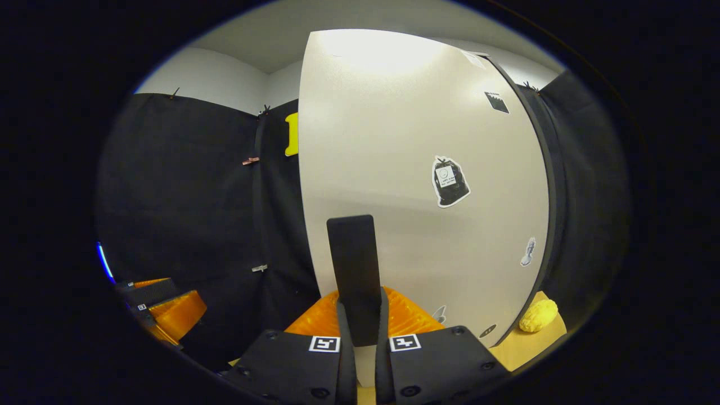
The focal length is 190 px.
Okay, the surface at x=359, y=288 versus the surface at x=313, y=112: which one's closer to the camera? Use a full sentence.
Of the surface at x=313, y=112 and the surface at x=359, y=288, the one nearer the lens is the surface at x=359, y=288.
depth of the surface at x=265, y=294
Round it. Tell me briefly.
The surface at x=265, y=294 sits 68 centimetres from the camera.
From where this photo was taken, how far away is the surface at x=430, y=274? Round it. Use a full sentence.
Relative to the camera, the surface at x=430, y=274 sits at a depth of 16 centimetres.
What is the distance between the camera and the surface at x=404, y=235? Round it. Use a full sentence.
Relative to the camera, the surface at x=404, y=235 sits at a depth of 17 centimetres.
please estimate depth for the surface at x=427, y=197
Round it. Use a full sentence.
From the lens, the surface at x=427, y=197 is about 16 centimetres away.
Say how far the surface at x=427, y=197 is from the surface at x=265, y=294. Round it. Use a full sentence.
The straight-line distance between the surface at x=427, y=197 and the surface at x=265, y=294 is 87 centimetres.
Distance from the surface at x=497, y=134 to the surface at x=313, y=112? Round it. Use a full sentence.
As the crow flies, the surface at x=313, y=112 to the surface at x=497, y=134 is 21 centimetres.
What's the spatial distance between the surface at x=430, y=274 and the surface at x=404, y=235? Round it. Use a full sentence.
Taking depth into account, the surface at x=430, y=274 and the surface at x=404, y=235 are 6 centimetres apart.
